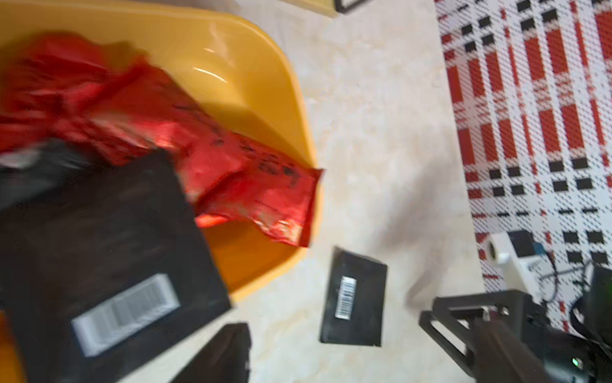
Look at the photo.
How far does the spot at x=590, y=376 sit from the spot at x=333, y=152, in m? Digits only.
0.308
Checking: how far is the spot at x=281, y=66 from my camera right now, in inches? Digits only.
9.9
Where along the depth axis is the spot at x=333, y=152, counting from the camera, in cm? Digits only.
36.6
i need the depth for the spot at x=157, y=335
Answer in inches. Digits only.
7.6
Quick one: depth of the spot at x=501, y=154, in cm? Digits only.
56.5
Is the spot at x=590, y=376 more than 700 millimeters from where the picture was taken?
no
